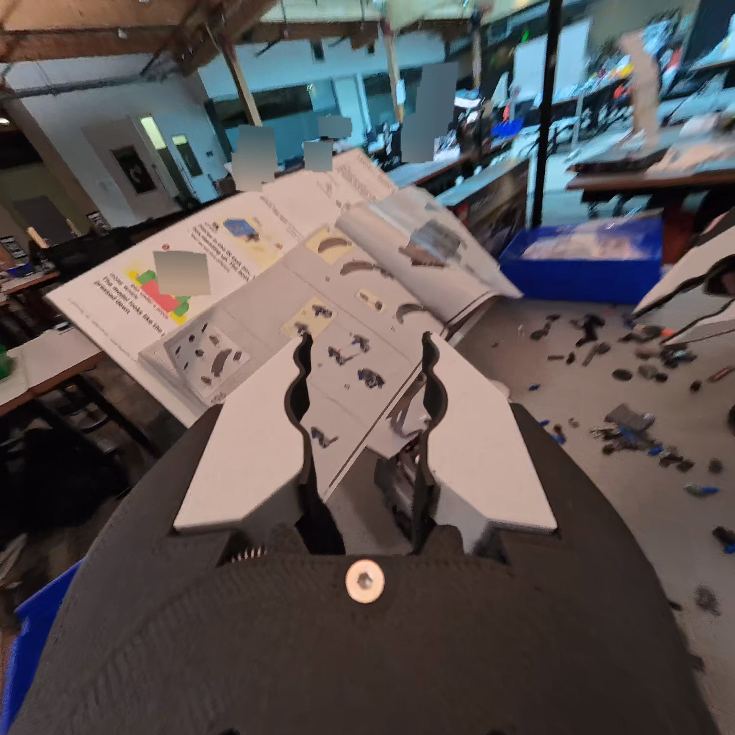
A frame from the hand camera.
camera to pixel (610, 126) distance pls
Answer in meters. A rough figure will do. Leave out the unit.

4.85

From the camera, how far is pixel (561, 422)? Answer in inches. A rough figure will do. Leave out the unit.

18

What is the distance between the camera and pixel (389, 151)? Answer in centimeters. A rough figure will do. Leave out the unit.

360

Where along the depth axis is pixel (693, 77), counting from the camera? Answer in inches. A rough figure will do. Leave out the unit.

147

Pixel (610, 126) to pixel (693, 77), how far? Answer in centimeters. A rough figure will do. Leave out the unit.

116

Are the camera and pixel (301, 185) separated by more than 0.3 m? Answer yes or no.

Yes

